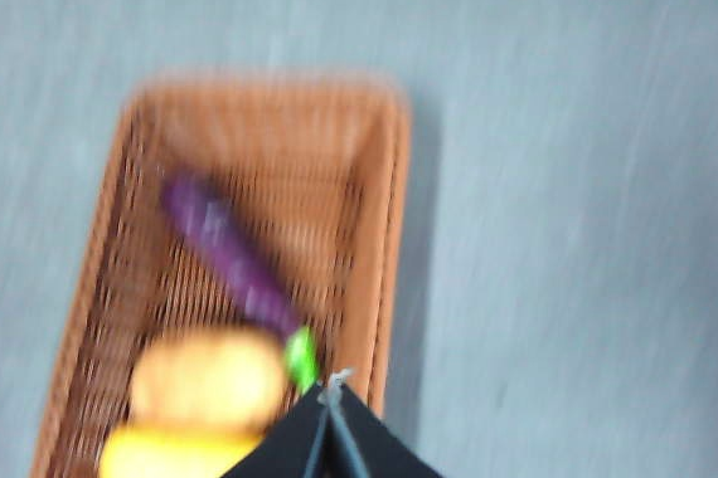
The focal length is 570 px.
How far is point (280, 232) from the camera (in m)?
0.398
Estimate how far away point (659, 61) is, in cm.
40.8
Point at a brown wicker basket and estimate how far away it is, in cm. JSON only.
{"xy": [305, 155], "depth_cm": 40.5}
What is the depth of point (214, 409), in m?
0.314
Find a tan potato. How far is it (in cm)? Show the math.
Pixel: (209, 377)
Endpoints: (131, 379), (286, 379)
Size in the image = 286 − 131 = 155 px
True size ≈ 8.9 cm
Depth = focal length × true size ÷ size in the image = 570 × 8.9 ÷ 155 = 32.7 cm
